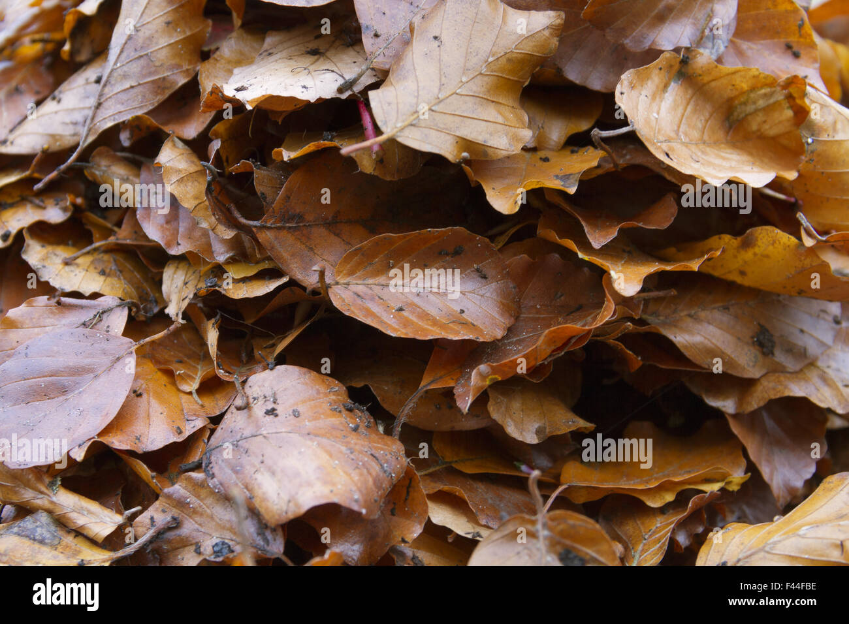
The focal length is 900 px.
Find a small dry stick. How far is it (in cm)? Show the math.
Location: (104, 245)
Edge pixels: (62, 259), (158, 243)
Span in pixels = √((158 − 62)² + (259 − 243)²) = 97 px
Actual span ≈ 3.5 cm
Depth = focal length × actual span ÷ span in pixels = 900 × 3.5 ÷ 97 = 32.5 cm
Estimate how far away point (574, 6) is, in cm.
29.8
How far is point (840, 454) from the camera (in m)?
0.339
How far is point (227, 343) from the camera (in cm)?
30.5
